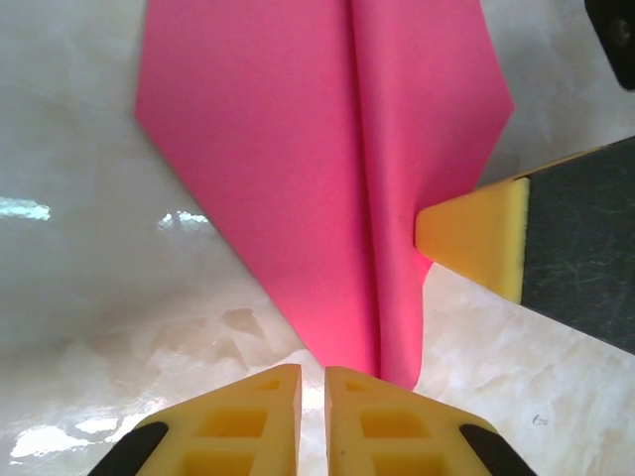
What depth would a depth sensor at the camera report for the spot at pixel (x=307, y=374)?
That's 14 centimeters.
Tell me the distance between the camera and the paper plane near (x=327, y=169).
Somewhere near 13 centimeters.
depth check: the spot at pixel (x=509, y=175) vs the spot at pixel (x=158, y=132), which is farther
The farther one is the spot at pixel (x=509, y=175).
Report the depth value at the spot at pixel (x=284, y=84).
Maybe 12 centimeters.
